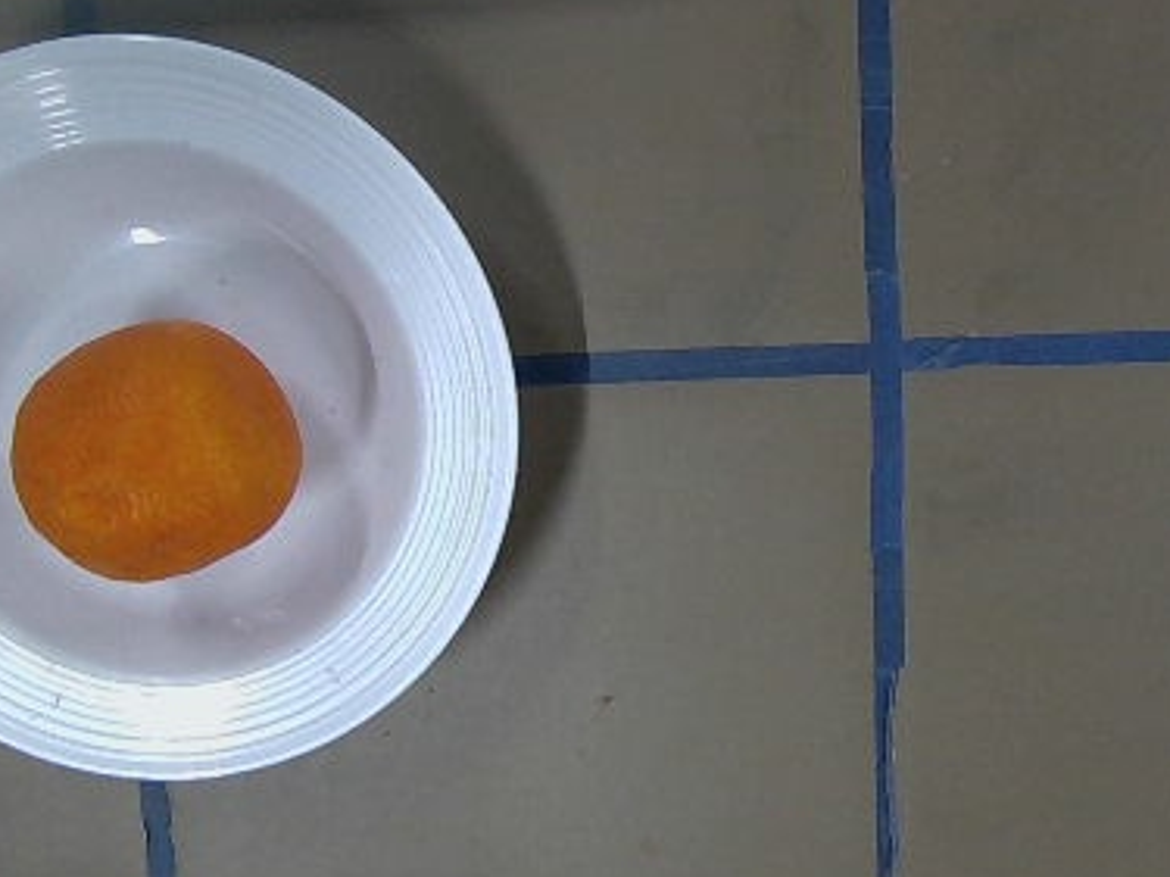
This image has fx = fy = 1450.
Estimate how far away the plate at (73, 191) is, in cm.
43.5
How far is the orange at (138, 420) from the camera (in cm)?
40.0
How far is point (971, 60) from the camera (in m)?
0.442
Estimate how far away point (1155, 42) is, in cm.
44.0
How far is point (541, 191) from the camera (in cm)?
45.0
